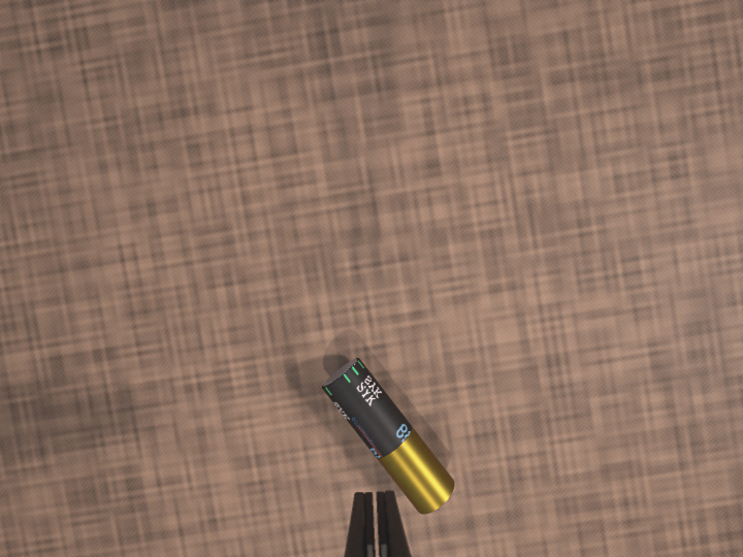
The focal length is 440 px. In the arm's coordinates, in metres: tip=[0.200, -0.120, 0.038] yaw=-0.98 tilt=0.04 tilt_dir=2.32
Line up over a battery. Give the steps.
Battery: pixel (389, 436)
Where the gripper would land: (377, 423)
Offset right in the picture ≈ 0.005 m
Offset up in the picture ≈ -0.006 m
Picture right, in the arm's axes = (cos(yaw), sin(yaw)) = (cos(-0.98), sin(-0.98)) = (0.557, -0.830)
Picture up, in the arm's axes = (-sin(yaw), cos(yaw)) = (0.830, 0.557)
Move = offset right * picture right + offset up * picture up = 0.005 * (0.557, -0.830) + (-0.006) * (0.830, 0.557) = (-0.002, -0.007) m
Goal = tip + move = (0.200, -0.120) + (-0.002, -0.007) = (0.198, -0.127) m
Length of the move = sqrt((-0.002)^2 + (-0.007)^2) = 0.007 m
Lined up before the move (within 0.02 m)? 0.007 < 0.02, so yes
